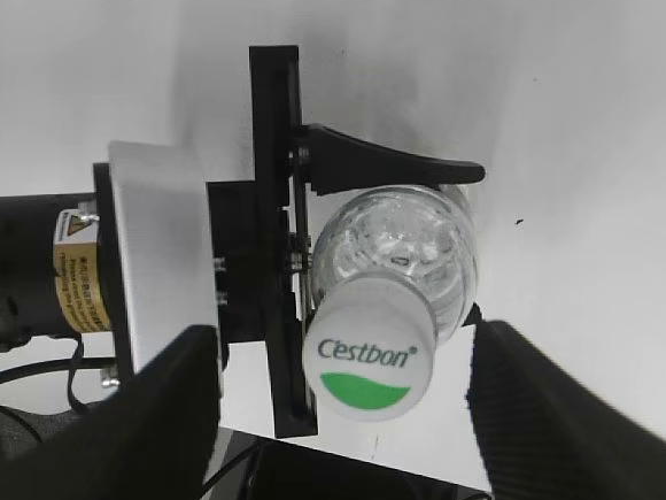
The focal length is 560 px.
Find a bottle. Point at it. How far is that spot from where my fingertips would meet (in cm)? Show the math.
Where the fingertips would meet: pixel (346, 364), depth ≈ 12.1 cm
Bottle: pixel (416, 291), depth ≈ 14.7 cm
Forward = object depth - fingertip depth = 14.7 - 12.1 = 2.6 cm
Right of the fingertips ≈ 1.8 cm
Down from the fingertips ≈ -1.4 cm
Total distance = sqrt(forward^2 + right^2 + down^2) = sqrt(2.6^2 + 1.8^2 + (-1.4)^2) = 3.5 cm
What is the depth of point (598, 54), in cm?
26.5
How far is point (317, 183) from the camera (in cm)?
21.1
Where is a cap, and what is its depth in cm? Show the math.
Position in the image: (370, 339)
Opposite edges: (369, 276), (369, 420)
Size in the image = 420 - 276 = 144 px
Real size ≈ 3.5 cm
Depth = focal length * real size / size in the image = 560 * 3.5 / 144 = 13.6 cm
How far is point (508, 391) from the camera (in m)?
0.098
